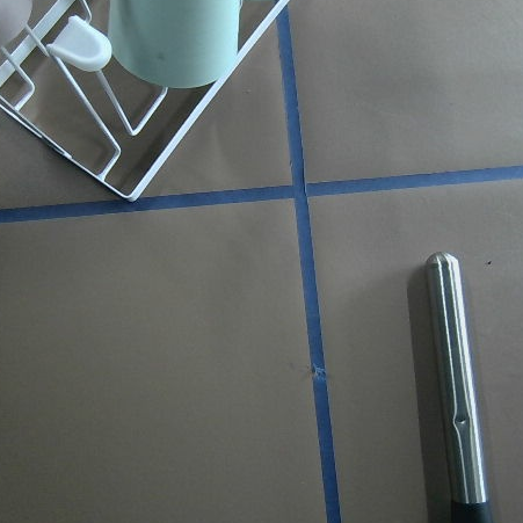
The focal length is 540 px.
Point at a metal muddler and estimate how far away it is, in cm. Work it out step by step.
Location: (471, 509)
Edges: (442, 398), (475, 395)
Apparent size = √((475 − 442)² + (398 − 395)²) = 33 px
True size ≈ 2.3 cm
Distance = focal length × true size ÷ apparent size = 540 × 2.3 ÷ 33 = 37.6 cm
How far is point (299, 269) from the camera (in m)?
0.396
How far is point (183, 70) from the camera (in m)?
0.299
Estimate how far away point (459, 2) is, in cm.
42.2
